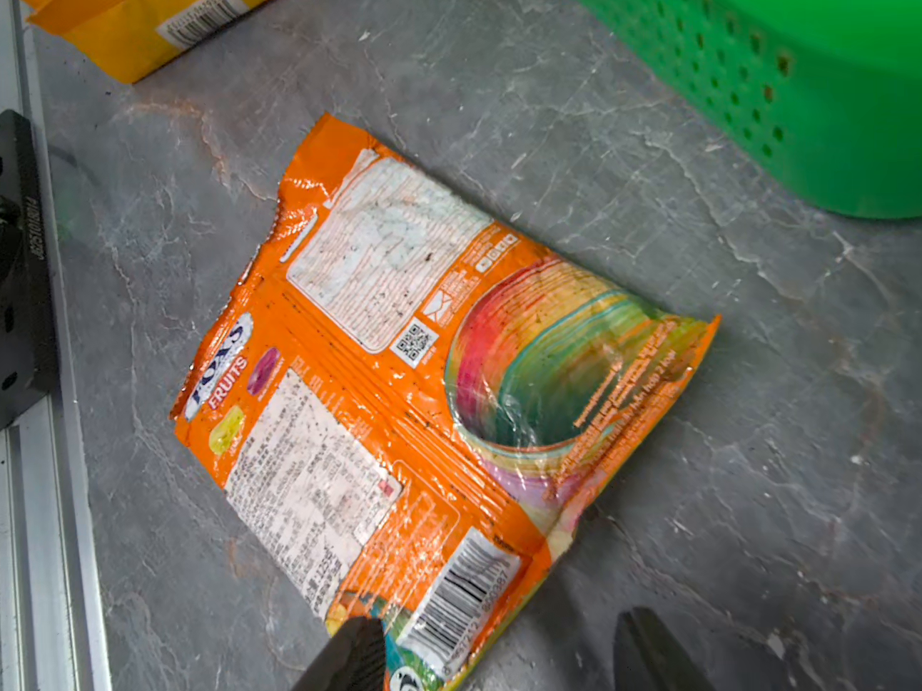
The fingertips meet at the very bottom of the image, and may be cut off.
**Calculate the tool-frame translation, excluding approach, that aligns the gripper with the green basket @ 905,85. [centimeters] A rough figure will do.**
It's 7 centimeters to the right and 9 centimeters up.

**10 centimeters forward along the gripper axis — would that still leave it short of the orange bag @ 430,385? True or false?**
False.

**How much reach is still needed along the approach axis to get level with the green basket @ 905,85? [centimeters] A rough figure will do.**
About 3 centimeters.

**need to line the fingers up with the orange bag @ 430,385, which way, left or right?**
Left, that's it.

